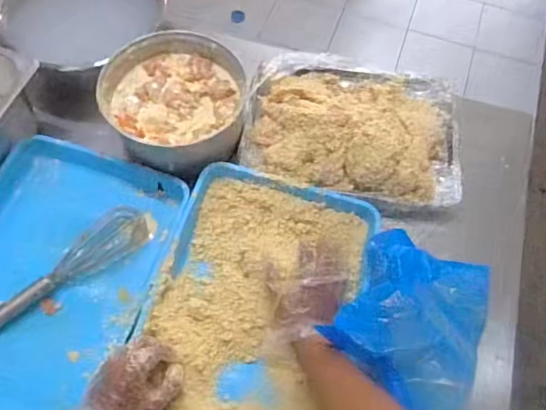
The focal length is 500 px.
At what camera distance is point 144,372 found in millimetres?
628

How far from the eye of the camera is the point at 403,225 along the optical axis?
834 mm

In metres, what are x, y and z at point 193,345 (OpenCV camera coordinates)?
(-0.113, 0.199, 0.709)

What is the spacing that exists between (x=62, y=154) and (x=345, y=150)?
476mm

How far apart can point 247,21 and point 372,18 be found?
1.752 feet

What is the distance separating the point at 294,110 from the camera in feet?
2.684

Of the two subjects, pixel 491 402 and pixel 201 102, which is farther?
pixel 201 102

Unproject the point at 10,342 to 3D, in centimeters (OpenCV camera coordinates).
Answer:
(-37.0, 19.4, 71.5)

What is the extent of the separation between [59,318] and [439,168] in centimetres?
65.1

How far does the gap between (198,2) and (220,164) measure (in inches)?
61.79

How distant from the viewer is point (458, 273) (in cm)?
71.3

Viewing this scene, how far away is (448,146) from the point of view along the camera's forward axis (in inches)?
34.00

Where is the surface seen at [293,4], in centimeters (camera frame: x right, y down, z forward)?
(8.8, -86.7, 213.6)

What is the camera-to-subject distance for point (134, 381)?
0.622 meters

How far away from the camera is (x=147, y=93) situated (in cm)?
83.7

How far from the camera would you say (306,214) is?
805 millimetres

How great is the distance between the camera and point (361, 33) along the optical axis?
6.860 ft

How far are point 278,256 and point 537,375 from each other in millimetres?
1174

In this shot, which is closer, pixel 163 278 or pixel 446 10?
pixel 163 278

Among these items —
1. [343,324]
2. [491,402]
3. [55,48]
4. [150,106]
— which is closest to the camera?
[343,324]

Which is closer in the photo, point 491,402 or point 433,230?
point 491,402

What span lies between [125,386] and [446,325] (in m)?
0.430

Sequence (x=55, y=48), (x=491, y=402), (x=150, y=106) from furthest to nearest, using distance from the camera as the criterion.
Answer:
(x=55, y=48) > (x=150, y=106) > (x=491, y=402)
